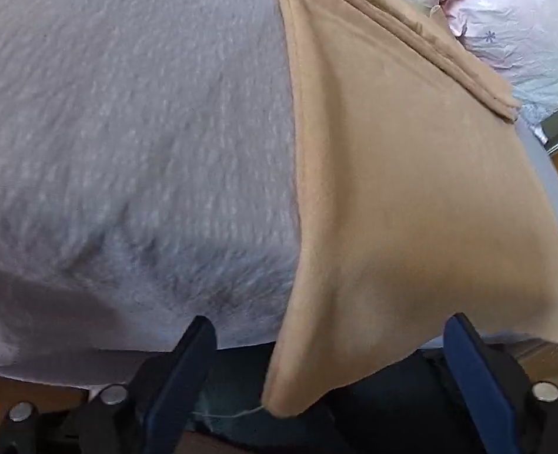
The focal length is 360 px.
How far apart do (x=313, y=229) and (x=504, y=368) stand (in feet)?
0.218

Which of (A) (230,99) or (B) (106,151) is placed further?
(A) (230,99)

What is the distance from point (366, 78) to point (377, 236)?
11.3 centimetres

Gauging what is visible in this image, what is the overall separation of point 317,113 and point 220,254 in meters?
0.070

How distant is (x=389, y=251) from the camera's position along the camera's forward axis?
0.127m

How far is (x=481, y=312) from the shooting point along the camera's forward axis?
6.64 inches

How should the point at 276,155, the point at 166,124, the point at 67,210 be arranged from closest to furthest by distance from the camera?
the point at 67,210
the point at 166,124
the point at 276,155

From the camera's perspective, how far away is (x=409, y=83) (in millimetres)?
239

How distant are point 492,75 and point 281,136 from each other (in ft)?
1.380

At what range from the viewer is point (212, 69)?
12.1 centimetres

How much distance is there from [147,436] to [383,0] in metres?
0.365

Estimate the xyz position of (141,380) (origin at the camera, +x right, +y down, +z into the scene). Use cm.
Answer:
(-3.5, 3.7, 7.9)

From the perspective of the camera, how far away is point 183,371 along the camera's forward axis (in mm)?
86

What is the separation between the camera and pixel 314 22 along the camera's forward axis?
190 millimetres

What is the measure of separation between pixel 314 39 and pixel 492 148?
0.745 feet

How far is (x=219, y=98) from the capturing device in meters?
0.117

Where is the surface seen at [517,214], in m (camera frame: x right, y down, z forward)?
(0.194, -0.011, 0.252)

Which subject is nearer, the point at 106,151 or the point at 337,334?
the point at 106,151

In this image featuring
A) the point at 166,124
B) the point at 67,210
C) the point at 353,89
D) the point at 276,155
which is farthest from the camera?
the point at 353,89

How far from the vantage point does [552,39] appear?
47.6 centimetres

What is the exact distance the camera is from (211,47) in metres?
0.128

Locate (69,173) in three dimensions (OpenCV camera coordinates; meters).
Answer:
(-0.051, -0.013, 0.076)

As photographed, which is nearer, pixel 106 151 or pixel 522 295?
pixel 106 151
